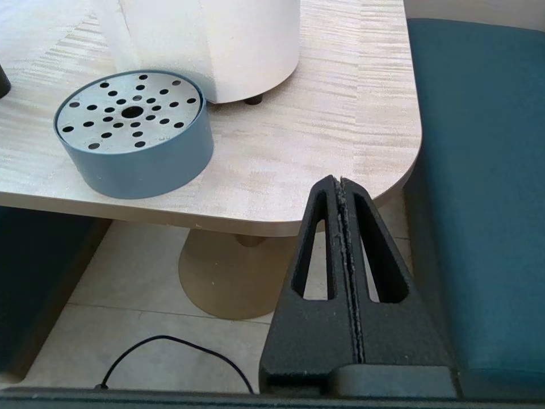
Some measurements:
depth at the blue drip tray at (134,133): 11.7 inches
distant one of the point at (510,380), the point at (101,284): The point at (101,284)
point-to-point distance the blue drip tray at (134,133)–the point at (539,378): 24.4 inches
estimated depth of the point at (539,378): 19.6 inches
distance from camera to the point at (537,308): 20.9 inches
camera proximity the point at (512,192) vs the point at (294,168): The point at (294,168)
